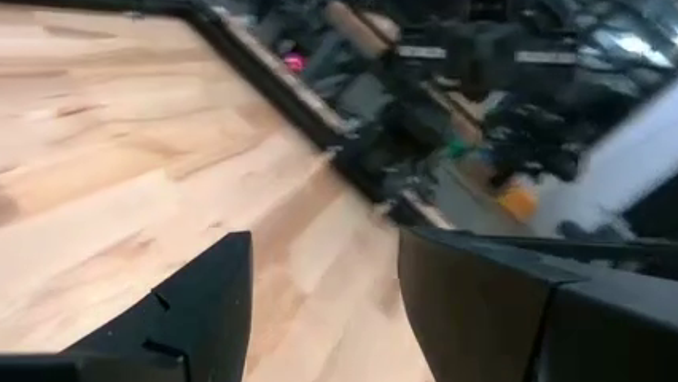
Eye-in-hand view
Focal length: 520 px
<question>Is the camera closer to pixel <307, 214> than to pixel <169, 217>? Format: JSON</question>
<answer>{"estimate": false}</answer>
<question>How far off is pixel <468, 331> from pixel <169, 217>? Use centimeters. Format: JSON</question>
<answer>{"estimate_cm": 38.8}</answer>
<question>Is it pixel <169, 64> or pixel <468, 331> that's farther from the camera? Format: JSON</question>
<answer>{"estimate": "pixel <169, 64>"}</answer>
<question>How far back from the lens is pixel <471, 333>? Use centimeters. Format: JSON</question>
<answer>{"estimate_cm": 7.6}</answer>
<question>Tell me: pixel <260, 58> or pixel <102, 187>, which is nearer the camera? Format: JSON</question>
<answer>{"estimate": "pixel <102, 187>"}</answer>
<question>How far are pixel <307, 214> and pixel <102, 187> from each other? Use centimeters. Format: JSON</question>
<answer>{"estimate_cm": 26.2}</answer>
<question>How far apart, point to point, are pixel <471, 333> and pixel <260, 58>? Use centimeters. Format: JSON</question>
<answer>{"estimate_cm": 79.9}</answer>
